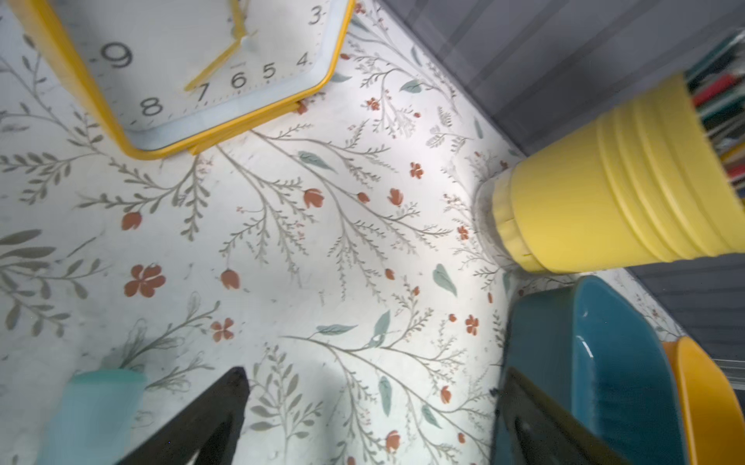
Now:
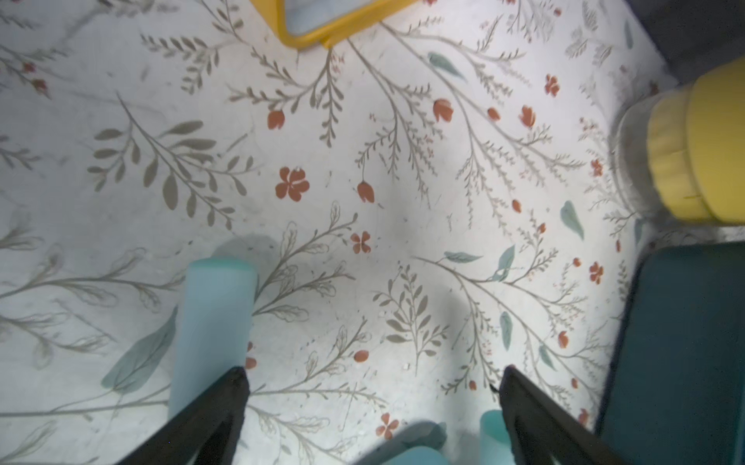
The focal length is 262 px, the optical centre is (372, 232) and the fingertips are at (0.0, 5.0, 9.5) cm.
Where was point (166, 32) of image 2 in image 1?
[10, 149]
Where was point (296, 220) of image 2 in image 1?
[147, 316]
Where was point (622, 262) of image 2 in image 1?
[495, 311]
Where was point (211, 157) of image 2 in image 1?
[47, 264]
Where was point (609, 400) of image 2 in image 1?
[496, 448]
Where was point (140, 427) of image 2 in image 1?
out of view
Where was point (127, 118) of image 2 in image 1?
out of view
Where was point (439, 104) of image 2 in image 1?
[310, 193]
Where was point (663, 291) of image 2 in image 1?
[524, 335]
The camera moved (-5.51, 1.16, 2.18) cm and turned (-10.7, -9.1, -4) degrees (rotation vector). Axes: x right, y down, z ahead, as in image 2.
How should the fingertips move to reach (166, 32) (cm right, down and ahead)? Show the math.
In image 1: (10, 149)
Lens distortion: small
Without the rotation = (10, 149) rotated by (10.7, 9.1, 4) degrees = (95, 90)
Disparity in x = 95 - 166 = -71 px
Pixels from centre = 95 - 372 = -277 px
Depth = (focal length * move right - pixels from centre * move ahead) / disparity = (262 * (-5.51) - (-277) * 2.18) / (-71) = (-1443.62 - (-603.86)) / (-71) = -839.76 / (-71) = 11.8 cm
Right of the camera ≈ -9.3 cm
Down from the camera ≈ -8.5 cm
Offset = (right, down, depth) - fingertips = (-9.3, -8.5, 11.8) - (0.0, 5.0, 9.5) = (-9.3, -13.5, 2.3) cm
Is that point where the fingertips would close? no
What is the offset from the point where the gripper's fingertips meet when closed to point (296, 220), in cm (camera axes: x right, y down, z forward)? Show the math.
In image 1: (147, 316)
Lens distortion: small
Without the rotation = (147, 316) rotated by (10.7, 9.1, 4) degrees = (214, 246)
Disparity in x = 214 - 296 = -82 px
Pixels from centre = 214 - 372 = -158 px
Depth = (focal length * move right - pixels from centre * move ahead) / disparity = (262 * (-5.51) - (-158) * 2.18) / (-82) = (-1443.62 - (-344.44)) / (-82) = -1099.18 / (-82) = 13.4 cm
Right of the camera = (x - centre x) * depth / focal length = (296 - 372) * 13.4 / 262 = -3.9 cm
Down from the camera = (y - centre y) * depth / focal length = (220 - 232) * 13.4 / 262 = -0.6 cm
Offset = (right, down, depth) - fingertips = (-3.9, -0.6, 13.4) - (0.0, 5.0, 9.5) = (-3.9, -5.6, 3.9) cm
Is that point where the fingertips would close? no
